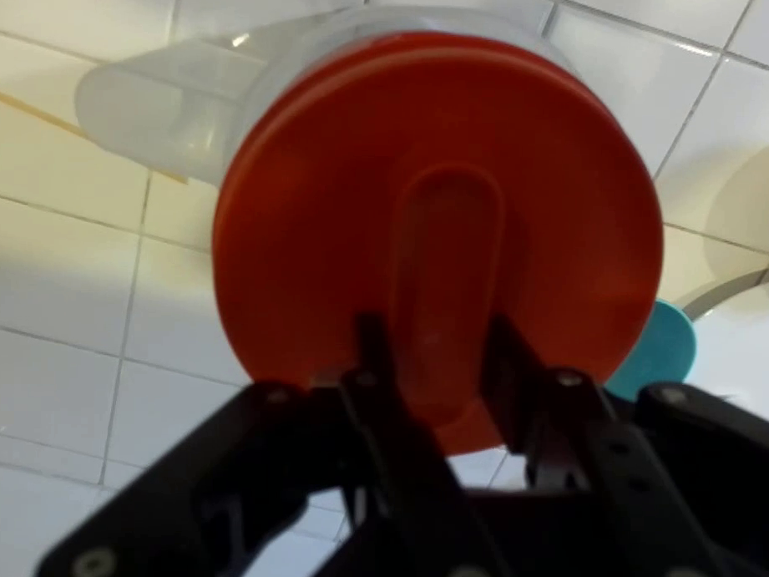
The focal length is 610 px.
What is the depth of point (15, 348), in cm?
49.2
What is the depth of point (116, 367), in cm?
49.6
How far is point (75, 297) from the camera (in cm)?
46.9
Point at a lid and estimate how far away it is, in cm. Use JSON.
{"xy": [438, 203], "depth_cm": 14.1}
